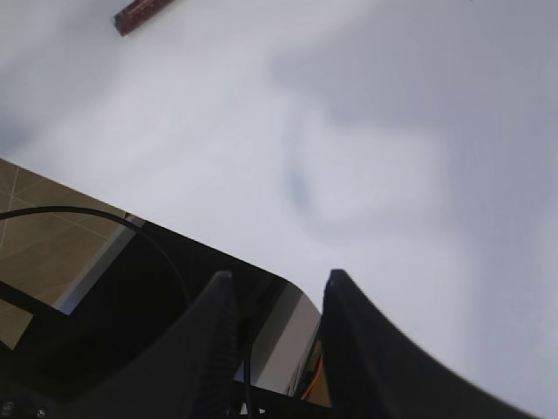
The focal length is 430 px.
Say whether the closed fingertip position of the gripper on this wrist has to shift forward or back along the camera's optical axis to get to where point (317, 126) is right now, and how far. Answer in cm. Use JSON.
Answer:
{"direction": "forward", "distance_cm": 18.0}

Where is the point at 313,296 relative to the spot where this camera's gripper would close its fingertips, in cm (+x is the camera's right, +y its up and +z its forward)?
(2.6, -5.3, 20.1)

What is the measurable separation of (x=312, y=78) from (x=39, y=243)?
1.263 m

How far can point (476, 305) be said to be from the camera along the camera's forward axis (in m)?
0.299

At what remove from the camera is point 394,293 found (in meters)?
0.310

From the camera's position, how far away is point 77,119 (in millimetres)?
338

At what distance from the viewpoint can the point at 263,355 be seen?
0.634m

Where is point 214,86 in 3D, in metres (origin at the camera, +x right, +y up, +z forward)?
(-0.048, 0.077, 0.311)

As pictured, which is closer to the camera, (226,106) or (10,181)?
(226,106)

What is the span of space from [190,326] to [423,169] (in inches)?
9.40

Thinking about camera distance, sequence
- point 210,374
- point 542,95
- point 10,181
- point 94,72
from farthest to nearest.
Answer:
1. point 10,181
2. point 94,72
3. point 542,95
4. point 210,374

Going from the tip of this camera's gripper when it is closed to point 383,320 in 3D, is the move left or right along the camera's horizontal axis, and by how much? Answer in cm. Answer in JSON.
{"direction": "right", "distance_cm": 2.3}

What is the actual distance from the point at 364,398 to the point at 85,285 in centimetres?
70.7

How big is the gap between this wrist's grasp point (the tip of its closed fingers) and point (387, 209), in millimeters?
196

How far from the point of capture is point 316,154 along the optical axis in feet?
0.999

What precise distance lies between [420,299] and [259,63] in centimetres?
20.3

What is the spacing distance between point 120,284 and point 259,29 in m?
0.489

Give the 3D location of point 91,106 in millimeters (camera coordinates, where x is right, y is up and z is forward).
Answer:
(-146, 67, 333)

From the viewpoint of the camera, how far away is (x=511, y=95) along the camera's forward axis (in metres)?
0.273

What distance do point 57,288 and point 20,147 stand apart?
1.120m

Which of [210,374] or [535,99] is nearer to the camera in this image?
[210,374]

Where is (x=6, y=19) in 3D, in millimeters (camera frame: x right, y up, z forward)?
(-214, 135, 336)

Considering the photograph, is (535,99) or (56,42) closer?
(535,99)

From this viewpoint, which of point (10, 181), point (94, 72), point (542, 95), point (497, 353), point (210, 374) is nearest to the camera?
point (210, 374)

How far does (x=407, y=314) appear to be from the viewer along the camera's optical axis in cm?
31.0

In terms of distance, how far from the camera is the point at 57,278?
130.8 cm

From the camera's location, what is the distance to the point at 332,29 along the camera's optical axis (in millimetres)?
289
